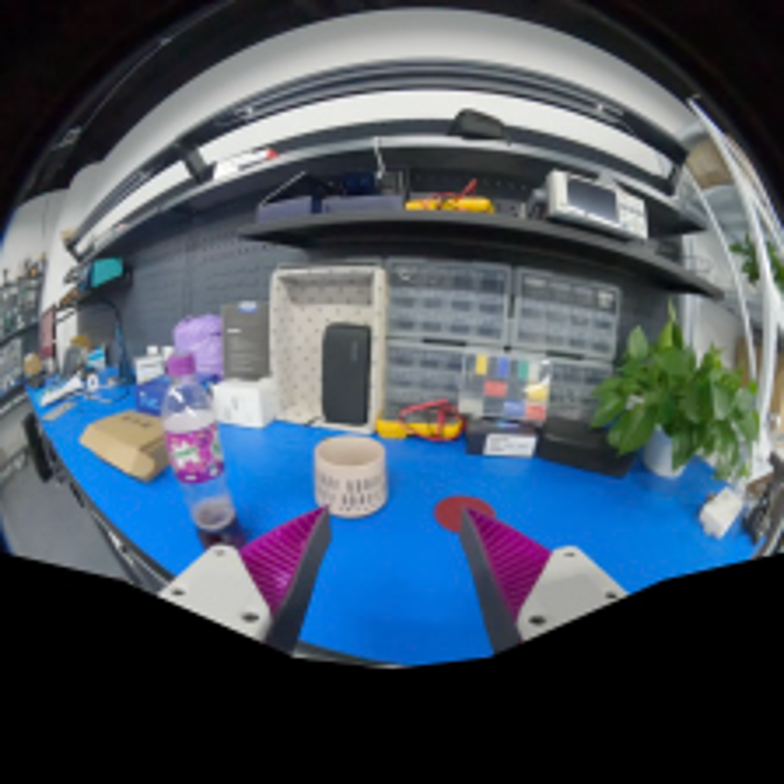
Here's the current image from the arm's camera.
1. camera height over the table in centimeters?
~27.9 centimeters
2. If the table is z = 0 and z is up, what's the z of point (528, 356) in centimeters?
~18.6 centimeters
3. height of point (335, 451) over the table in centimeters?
~6.7 centimeters
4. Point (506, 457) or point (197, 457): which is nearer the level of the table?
point (506, 457)
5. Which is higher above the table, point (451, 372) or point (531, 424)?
point (451, 372)
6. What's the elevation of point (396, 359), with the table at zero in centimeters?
~14.9 centimeters
